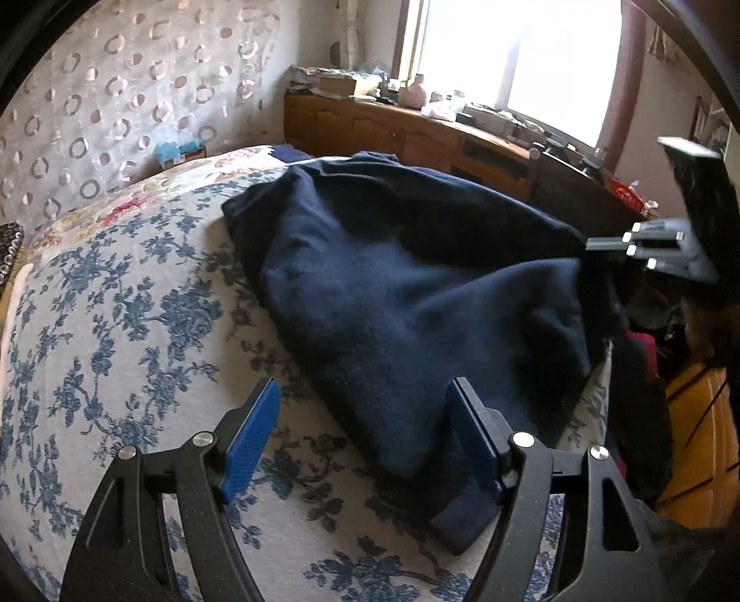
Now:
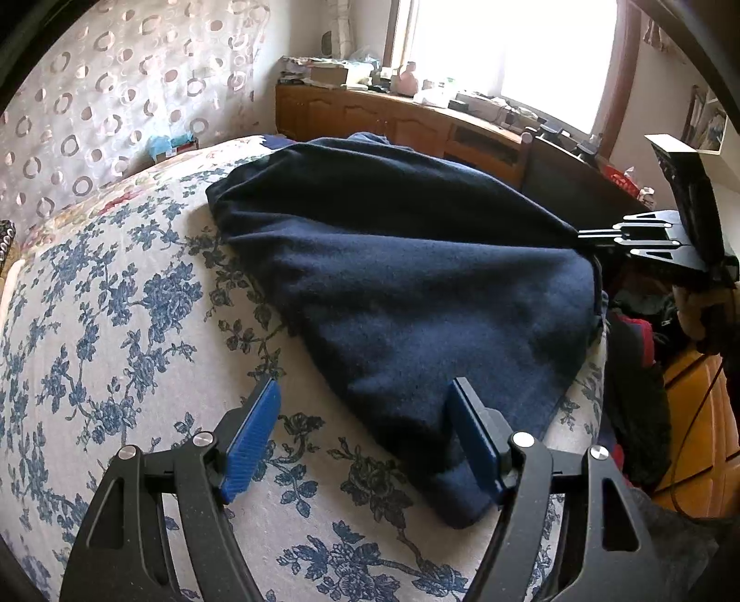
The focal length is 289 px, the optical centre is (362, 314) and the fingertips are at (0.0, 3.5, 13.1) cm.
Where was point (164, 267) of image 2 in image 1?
[182, 283]
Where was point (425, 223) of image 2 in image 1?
[433, 239]
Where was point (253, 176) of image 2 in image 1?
[269, 193]
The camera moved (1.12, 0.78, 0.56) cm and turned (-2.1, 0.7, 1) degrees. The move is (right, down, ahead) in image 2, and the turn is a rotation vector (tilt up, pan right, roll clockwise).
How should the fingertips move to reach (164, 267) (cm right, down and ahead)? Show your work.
Match in image 1: (182, 283)
Lens distortion: too large to triangulate
Estimated depth ≈ 18.9 cm
Right of the camera ≈ -15.7 cm
Down from the camera ≈ -3.7 cm
Offset = (right, down, depth) − fingertips = (-15.7, -3.7, 18.9) − (0.0, 3.5, 13.1) = (-15.7, -7.2, 5.8) cm
Between the fingers? no
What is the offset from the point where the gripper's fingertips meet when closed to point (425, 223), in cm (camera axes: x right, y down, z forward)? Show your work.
Match in image 1: (433, 239)
Lens distortion: small
Without the rotation = (433, 239) rotated by (2.1, -0.7, -1) degrees = (429, 227)
Parallax in x = 429 − 425 = 4 px, too small to triangulate
Estimated depth ≈ 19.0 cm
Right of the camera ≈ 4.4 cm
Down from the camera ≈ -6.3 cm
Offset = (right, down, depth) − fingertips = (4.4, -6.3, 19.0) − (0.0, 3.5, 13.1) = (4.4, -9.8, 5.9) cm
Between the fingers? no
